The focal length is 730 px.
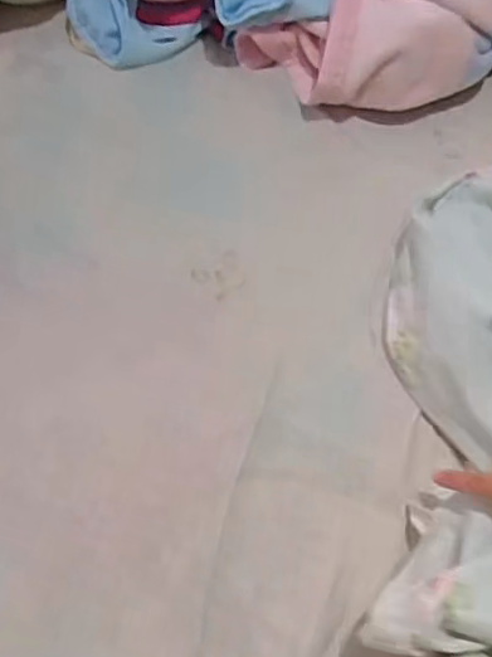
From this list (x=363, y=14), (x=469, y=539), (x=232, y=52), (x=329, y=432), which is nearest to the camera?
(x=469, y=539)

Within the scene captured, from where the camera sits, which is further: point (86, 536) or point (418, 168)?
point (418, 168)

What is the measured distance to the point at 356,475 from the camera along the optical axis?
0.669m

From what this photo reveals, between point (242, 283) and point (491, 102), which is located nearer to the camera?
point (242, 283)

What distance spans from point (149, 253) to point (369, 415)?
0.896 ft

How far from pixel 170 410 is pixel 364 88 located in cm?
41.0

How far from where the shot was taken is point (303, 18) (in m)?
0.805

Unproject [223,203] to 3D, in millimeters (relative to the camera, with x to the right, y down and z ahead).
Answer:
(-25, -134, 776)

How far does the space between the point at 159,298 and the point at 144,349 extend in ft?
0.185

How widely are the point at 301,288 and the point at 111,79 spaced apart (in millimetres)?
349

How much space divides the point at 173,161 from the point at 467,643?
21.11 inches

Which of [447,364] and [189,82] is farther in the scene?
[189,82]

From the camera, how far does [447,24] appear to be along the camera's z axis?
77.7cm

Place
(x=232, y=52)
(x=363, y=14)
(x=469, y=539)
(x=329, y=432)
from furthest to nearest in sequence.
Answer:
1. (x=232, y=52)
2. (x=363, y=14)
3. (x=329, y=432)
4. (x=469, y=539)

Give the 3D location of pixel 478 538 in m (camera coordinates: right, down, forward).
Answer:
(0.184, 0.165, 0.611)

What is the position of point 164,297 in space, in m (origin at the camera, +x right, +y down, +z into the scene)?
(-0.082, -0.031, 0.726)

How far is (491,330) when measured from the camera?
25.25 inches

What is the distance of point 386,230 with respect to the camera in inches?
30.30

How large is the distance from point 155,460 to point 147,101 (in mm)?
416

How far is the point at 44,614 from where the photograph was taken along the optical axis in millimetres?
615

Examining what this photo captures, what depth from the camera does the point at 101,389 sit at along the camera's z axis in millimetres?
681

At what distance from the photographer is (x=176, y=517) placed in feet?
2.110

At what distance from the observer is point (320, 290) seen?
2.425 feet
